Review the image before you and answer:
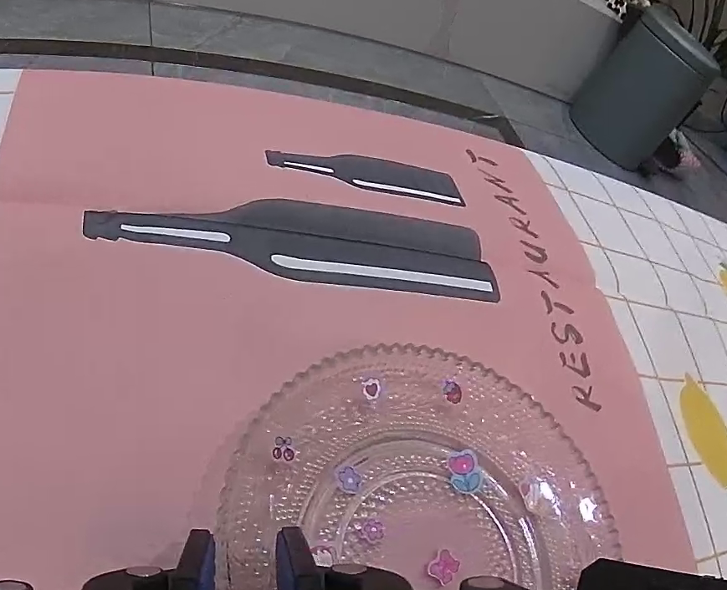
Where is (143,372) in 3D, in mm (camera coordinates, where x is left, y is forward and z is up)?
(67, 182, -23)

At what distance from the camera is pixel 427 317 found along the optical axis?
0.250 meters

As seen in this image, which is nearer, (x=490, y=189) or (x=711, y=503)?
(x=711, y=503)

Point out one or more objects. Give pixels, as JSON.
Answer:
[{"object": "clear glass plate", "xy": [418, 499]}]

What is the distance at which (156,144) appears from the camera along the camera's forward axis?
0.248m

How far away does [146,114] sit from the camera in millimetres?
259

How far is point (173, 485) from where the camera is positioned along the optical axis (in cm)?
16.4

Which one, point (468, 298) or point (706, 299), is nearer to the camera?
point (468, 298)

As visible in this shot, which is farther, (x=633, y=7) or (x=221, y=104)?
(x=633, y=7)

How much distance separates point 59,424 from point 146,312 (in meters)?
0.049

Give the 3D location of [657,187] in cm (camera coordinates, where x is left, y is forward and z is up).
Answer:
(-80.2, 155.3, 31.3)

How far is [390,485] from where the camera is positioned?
0.186m

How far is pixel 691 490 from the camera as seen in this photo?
0.873 ft

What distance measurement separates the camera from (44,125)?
231mm

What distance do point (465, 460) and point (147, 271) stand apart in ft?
0.411

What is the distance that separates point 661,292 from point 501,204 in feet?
0.402

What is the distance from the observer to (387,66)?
1.302 metres

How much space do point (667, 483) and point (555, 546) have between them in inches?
3.93
